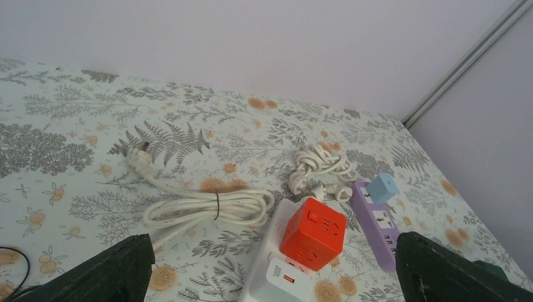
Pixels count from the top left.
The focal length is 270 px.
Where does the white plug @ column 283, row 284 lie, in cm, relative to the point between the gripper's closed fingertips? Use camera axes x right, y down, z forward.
(1.5, 10.3, 18.3)
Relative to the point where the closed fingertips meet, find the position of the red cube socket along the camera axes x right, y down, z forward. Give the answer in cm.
(5.3, 6.7, 22.6)
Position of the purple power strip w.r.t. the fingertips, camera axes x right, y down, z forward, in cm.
(18.5, 8.2, 37.6)
